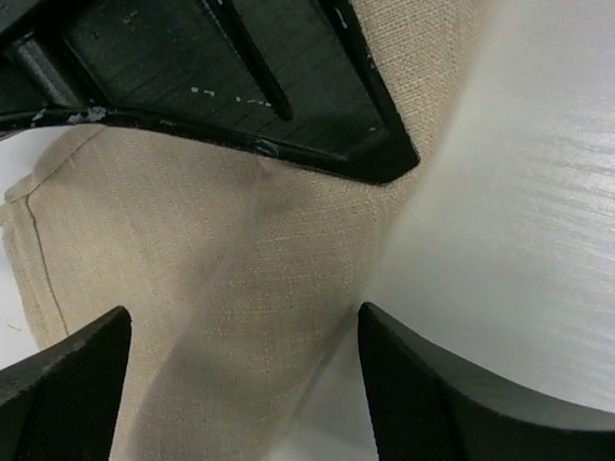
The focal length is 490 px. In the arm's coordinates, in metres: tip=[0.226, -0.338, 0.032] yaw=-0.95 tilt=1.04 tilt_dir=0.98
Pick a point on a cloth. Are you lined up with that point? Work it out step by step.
Cloth: pixel (237, 257)
Where the gripper would land if it went straight down: (241, 314)
Offset right in the image ≈ -0.001 m
Offset up in the image ≈ 0.017 m
Image right, in the arm's axes = (cos(yaw), sin(yaw)) = (cos(-0.95), sin(-0.95)) = (0.582, -0.813)
Image up, in the arm's axes = (-sin(yaw), cos(yaw)) = (0.813, 0.582)
Move = offset right * image right + offset up * image up = -0.001 * (0.582, -0.813) + 0.017 * (0.813, 0.582) = (0.013, 0.011) m
Target = tip + move = (0.226, -0.338) + (0.013, 0.011) = (0.239, -0.327) m
Length of the move = sqrt(0.013^2 + 0.011^2) = 0.017 m
Lined up (within 0.02 m)? 0.017 < 0.02, so yes
